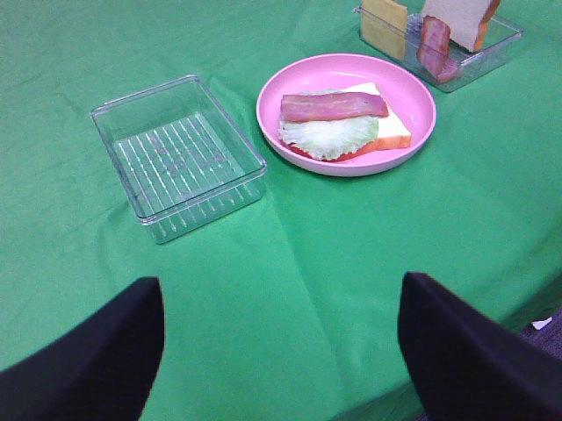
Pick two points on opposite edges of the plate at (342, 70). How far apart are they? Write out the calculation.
Actual size ~ 20.7 cm
Opposite edges: (256, 115), (435, 115)
Size in the image = 435 - 256 = 179 px
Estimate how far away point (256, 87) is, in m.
0.595
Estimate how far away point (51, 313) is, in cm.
38.6
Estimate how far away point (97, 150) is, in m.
0.522
